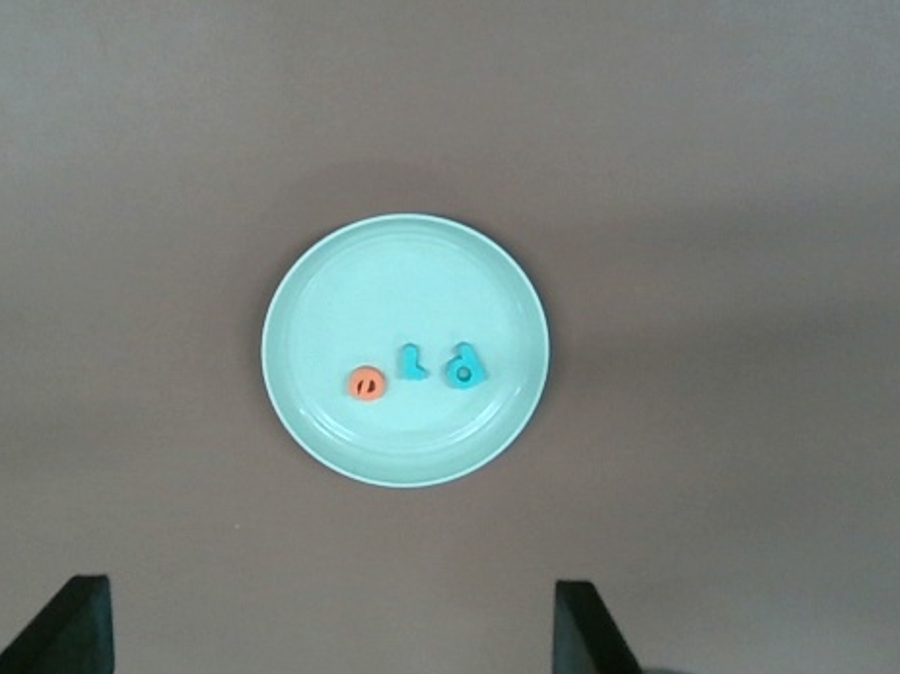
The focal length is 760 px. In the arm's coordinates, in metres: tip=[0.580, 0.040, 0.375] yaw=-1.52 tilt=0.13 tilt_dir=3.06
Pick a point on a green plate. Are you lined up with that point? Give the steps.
Green plate: at (385, 284)
Spot straight below the gripper: (377, 277)
Error right in the image ~ 0.006 m
Error up in the image ~ -0.005 m
Image right, in the arm's axes = (cos(yaw), sin(yaw)) = (cos(-1.52), sin(-1.52)) = (0.051, -0.999)
Image up, in the arm's axes = (-sin(yaw), cos(yaw)) = (0.999, 0.051)
Move = error right * image right + error up * image up = 0.006 * (0.051, -0.999) + (-0.005) * (0.999, 0.051) = (-0.005, -0.006) m
New position = tip + move = (0.580, 0.040) + (-0.005, -0.006) = (0.575, 0.034) m
Distance to move = sqrt((-0.005)**2 + (-0.006)**2) = 0.008 m
Lined up (within 0.02 m)? 0.008 < 0.02, so yes
